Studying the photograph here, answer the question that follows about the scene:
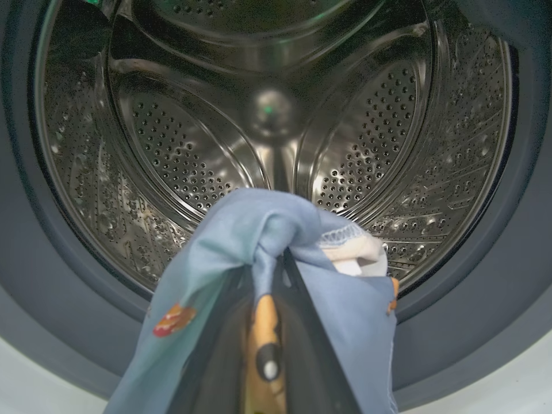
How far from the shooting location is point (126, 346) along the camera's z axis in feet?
0.63

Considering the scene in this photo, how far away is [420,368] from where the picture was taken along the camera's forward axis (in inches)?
7.37

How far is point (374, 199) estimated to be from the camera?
419mm

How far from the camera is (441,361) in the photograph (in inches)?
7.10

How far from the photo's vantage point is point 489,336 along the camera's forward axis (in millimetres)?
167

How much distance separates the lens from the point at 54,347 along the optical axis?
0.15 metres

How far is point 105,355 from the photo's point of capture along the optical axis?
173 mm
